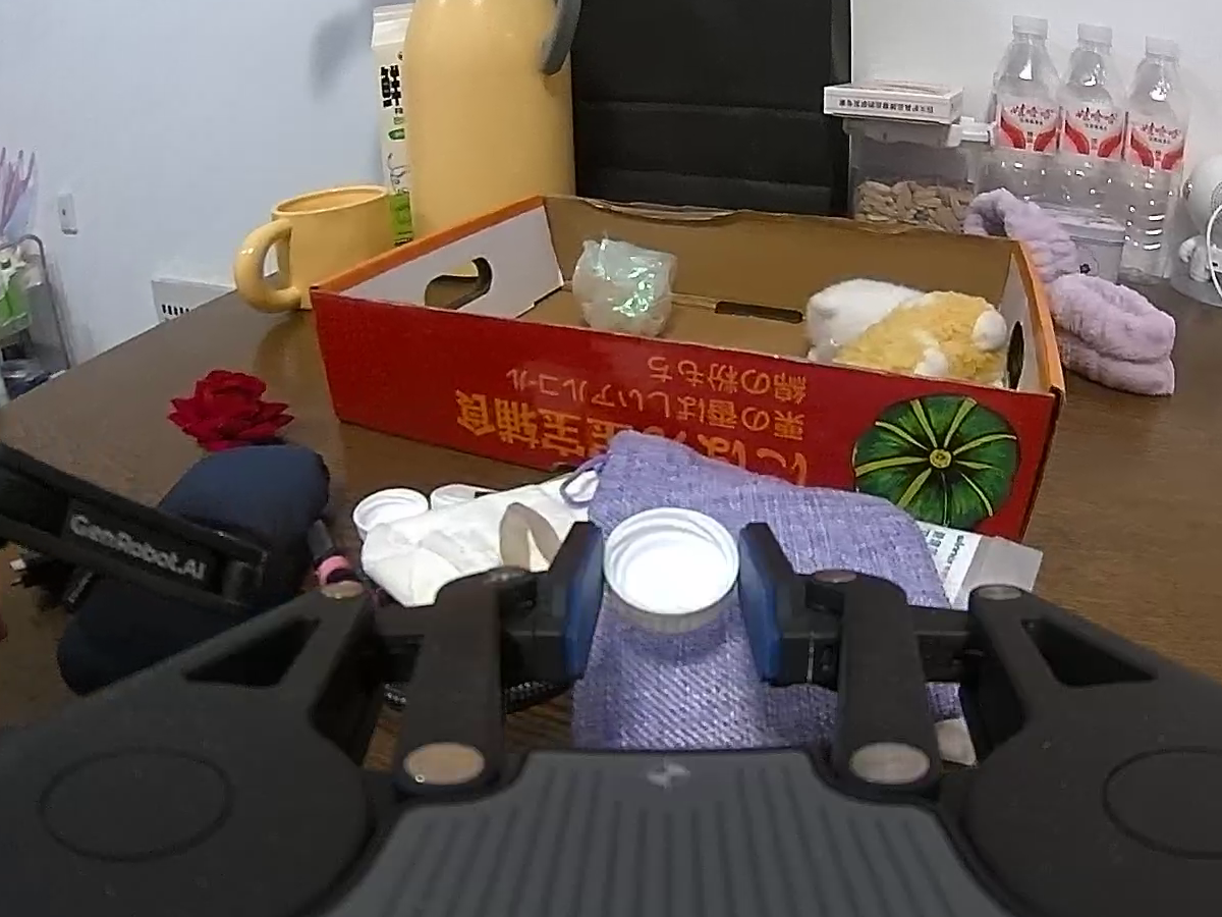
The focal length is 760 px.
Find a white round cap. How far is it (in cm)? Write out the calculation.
Location: (671, 562)
Opposite edges: (670, 507), (670, 632)
Size in pixels = 632 − 507 = 125 px
True size ≈ 2.6 cm
Depth = focal length × true size ÷ size in pixels = 760 × 2.6 ÷ 125 = 15.8 cm
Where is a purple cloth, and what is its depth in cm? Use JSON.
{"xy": [649, 691], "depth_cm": 17.5}
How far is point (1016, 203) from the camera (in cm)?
49.0
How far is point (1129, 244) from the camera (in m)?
0.607
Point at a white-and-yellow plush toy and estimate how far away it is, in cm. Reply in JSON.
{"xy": [943, 332], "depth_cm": 33.7}
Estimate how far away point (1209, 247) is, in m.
0.520
